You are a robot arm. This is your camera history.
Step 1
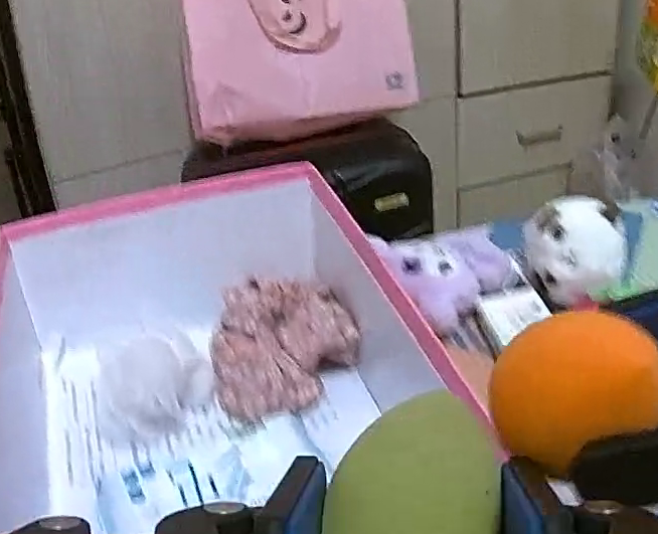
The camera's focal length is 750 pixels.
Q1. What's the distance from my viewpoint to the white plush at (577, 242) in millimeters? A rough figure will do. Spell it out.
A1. Four hundred sixty-one millimetres.

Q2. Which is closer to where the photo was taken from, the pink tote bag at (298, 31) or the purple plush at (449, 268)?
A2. The purple plush.

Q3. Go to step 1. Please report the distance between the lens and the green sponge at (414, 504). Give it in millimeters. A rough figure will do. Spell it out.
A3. One hundred thirty-eight millimetres.

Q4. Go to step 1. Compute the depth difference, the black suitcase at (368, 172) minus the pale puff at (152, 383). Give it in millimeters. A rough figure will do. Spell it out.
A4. Six hundred fourteen millimetres.

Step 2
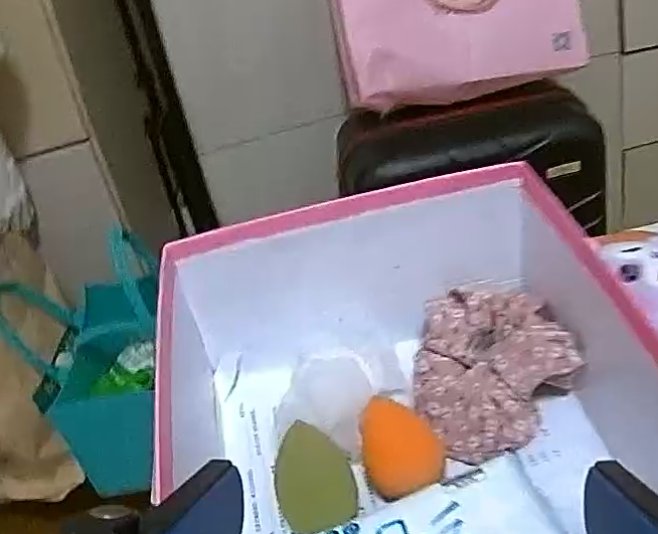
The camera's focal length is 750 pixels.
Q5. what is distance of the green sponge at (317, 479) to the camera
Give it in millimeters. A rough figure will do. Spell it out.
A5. Three hundred forty-one millimetres.

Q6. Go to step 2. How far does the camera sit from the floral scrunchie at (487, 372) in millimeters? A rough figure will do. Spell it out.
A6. Three hundred seventy-seven millimetres.

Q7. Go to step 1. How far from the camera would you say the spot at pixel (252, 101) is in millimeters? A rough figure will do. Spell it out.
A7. Nine hundred ninety-five millimetres.

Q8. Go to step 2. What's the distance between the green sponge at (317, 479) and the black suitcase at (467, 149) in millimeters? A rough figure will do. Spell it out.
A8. Six hundred sixty-two millimetres.

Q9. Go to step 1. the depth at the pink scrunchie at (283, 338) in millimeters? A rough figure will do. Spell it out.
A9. Four hundred forty millimetres.

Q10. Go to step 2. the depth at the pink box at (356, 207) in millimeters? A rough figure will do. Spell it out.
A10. Three hundred ninety-eight millimetres.

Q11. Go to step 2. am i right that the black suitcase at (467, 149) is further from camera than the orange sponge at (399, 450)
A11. Yes.

